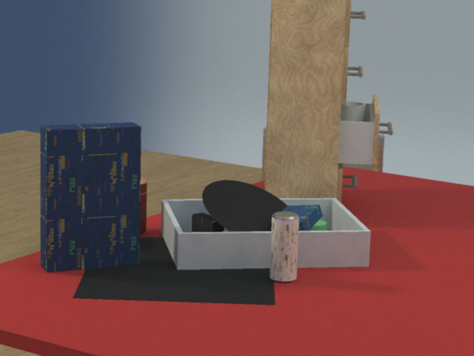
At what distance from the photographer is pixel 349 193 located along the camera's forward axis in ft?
10.875

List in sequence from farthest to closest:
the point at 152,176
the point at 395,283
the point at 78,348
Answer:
the point at 152,176, the point at 395,283, the point at 78,348

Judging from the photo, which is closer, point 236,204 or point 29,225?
point 236,204

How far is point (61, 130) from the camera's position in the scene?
248.8 centimetres

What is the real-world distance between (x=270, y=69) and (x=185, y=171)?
488.1 centimetres

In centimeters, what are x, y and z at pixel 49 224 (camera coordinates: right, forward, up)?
(-36.8, 251.9, -9.1)

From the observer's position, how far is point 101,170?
2.535 metres

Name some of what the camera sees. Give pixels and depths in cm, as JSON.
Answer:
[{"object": "can", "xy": [284, 247], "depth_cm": 249.8}, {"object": "box", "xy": [89, 196], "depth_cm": 253.7}]

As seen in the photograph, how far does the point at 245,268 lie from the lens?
8.560ft

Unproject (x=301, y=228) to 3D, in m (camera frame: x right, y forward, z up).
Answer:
(0.135, 2.673, -0.106)

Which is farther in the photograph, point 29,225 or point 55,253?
point 29,225

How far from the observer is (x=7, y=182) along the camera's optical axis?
7.319m

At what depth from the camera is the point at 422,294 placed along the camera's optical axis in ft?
8.129

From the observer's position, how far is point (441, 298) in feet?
8.049

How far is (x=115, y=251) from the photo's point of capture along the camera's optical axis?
258.3 centimetres

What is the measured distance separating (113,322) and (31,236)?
157.63 inches

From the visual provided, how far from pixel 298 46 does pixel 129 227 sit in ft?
2.027

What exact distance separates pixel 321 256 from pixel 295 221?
0.166m
